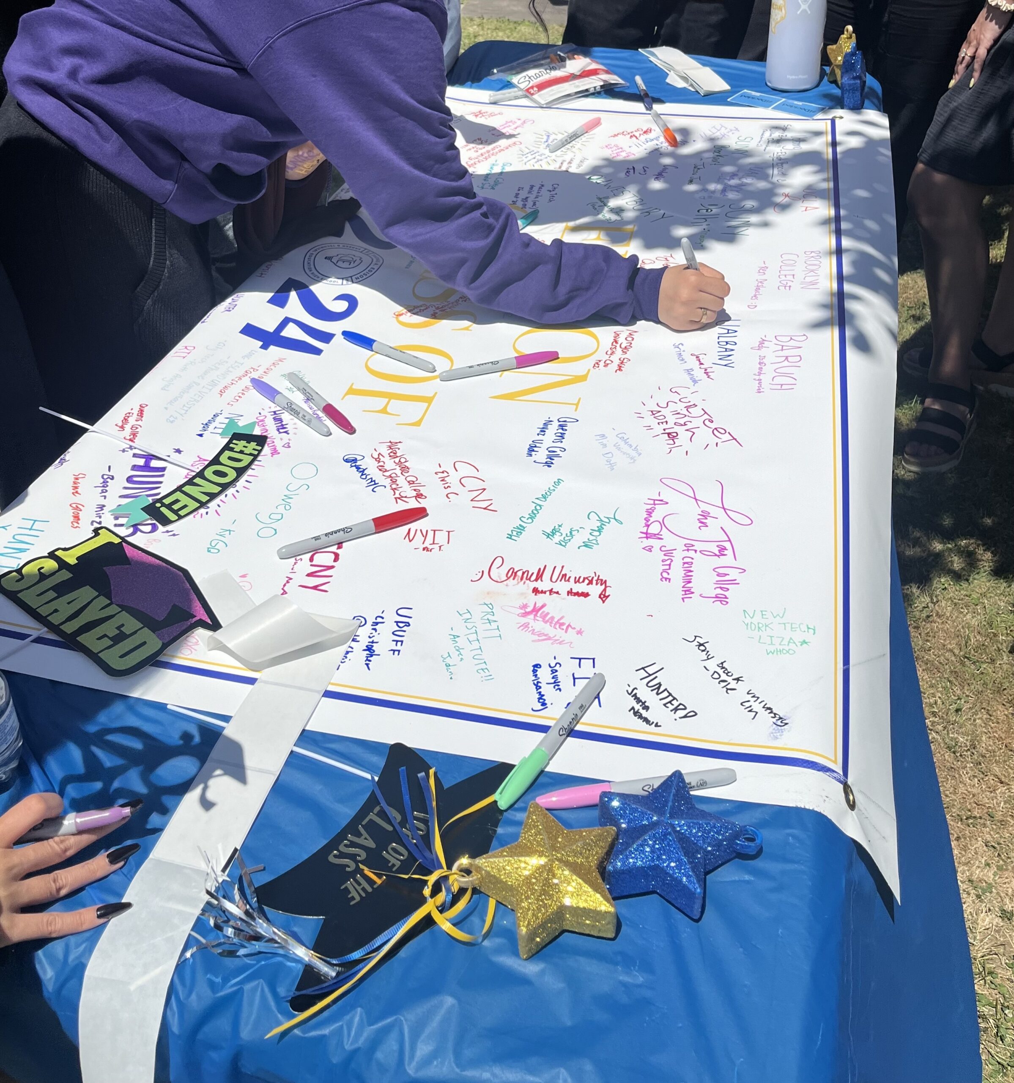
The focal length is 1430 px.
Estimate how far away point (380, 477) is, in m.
1.253
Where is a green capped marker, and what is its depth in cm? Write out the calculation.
Pixel: (549, 744)
Opposite edges: (498, 807), (603, 676)
Size in pixels = √((603 - 498)² + (807 - 676)²) = 168 px
Actual size ≈ 11.6 cm
Distance from the camera = focal length · actual size / size in pixels = 1430 · 11.6 / 168 = 98.7 cm
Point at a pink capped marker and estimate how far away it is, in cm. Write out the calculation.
Pixel: (631, 786)
Opposite edges: (536, 799), (735, 773)
Size in pixels = √((735 - 536)² + (799 - 773)²) = 201 px
Actual size ≈ 13.6 cm
Distance from the camera = focal length · actual size / size in pixels = 1430 · 13.6 / 201 = 96.8 cm
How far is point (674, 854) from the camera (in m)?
0.912
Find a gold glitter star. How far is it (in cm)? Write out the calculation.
Pixel: (551, 880)
Opposite edges: (503, 847), (615, 926)
Size in pixels = √((615 - 503)² + (926 - 847)²) = 137 px
Actual size ≈ 8.7 cm
Distance from the camera = focal length · actual size / size in pixels = 1430 · 8.7 / 137 = 90.8 cm
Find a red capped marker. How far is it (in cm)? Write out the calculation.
Pixel: (353, 532)
Opposite edges: (278, 555), (428, 511)
Size in pixels = √((428 - 278)² + (555 - 511)²) = 156 px
Actual size ≈ 12.8 cm
Distance from the camera = focal length · actual size / size in pixels = 1430 · 12.8 / 156 = 117.3 cm
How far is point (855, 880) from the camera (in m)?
0.946
